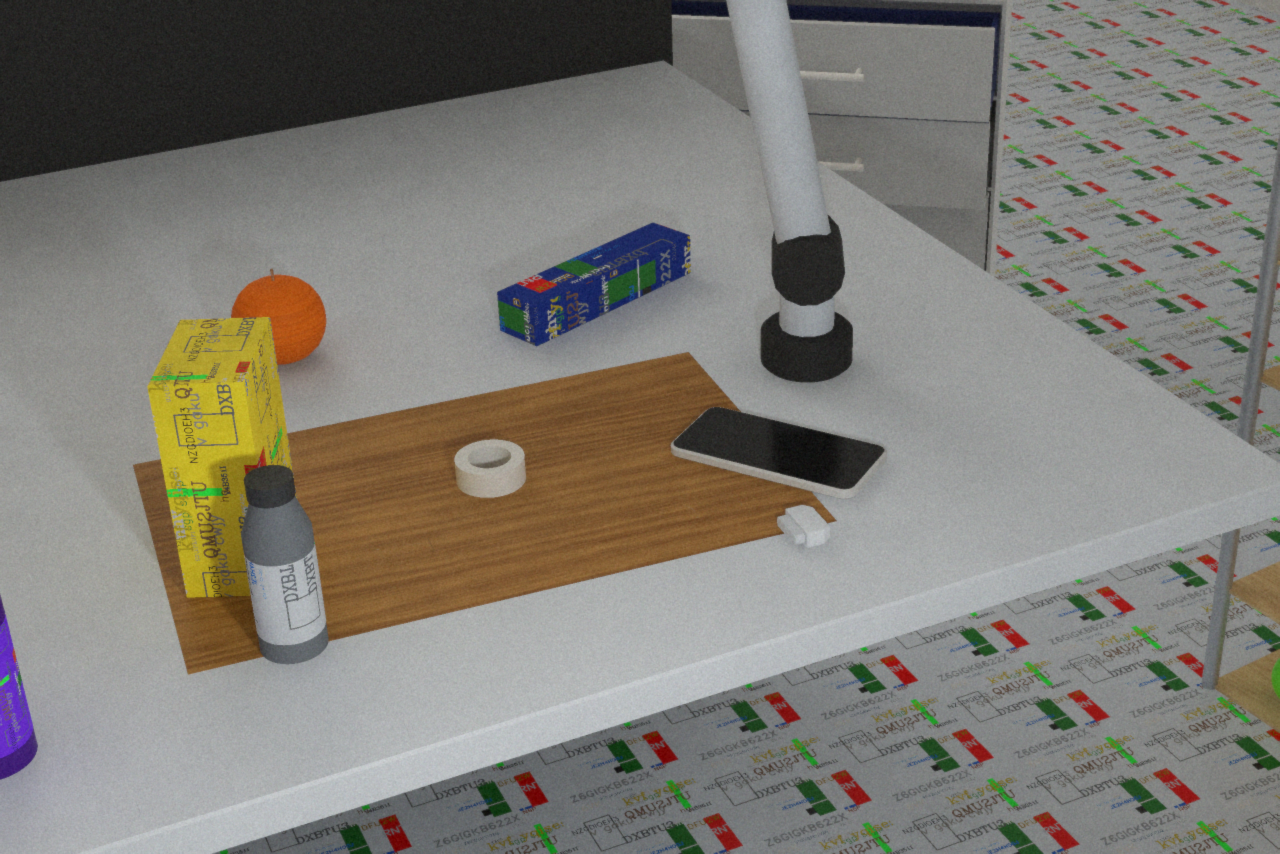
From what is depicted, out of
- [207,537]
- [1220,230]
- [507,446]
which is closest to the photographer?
[207,537]

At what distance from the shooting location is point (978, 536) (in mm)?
1283

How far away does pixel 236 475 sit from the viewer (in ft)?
3.946

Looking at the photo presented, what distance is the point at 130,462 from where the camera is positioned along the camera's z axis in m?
1.412

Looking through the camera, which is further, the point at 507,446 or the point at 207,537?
the point at 507,446

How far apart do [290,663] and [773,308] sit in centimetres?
59.6

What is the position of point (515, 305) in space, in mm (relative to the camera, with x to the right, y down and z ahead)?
(-104, -101, 1554)

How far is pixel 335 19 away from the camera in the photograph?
199.9cm

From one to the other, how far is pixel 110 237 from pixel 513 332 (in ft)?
1.537

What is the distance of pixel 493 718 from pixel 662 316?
0.553 m

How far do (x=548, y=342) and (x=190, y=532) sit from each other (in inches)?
16.78

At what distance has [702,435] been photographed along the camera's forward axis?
140.0 centimetres

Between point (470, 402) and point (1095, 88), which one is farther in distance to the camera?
point (1095, 88)

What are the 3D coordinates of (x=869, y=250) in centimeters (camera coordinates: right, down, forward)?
(21.0, -16.1, 170.1)

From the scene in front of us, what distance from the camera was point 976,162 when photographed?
2724 millimetres

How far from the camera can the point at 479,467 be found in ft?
4.532

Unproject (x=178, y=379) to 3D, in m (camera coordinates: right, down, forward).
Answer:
(-0.291, -0.030, 1.176)

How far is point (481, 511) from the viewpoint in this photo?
1.333 metres

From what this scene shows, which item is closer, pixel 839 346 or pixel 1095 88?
pixel 839 346

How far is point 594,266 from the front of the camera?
63.05 inches

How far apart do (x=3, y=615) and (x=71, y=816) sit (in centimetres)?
12.1

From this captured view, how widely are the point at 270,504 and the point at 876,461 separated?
0.458 meters

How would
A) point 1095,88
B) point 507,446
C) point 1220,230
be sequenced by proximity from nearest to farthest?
1. point 507,446
2. point 1220,230
3. point 1095,88
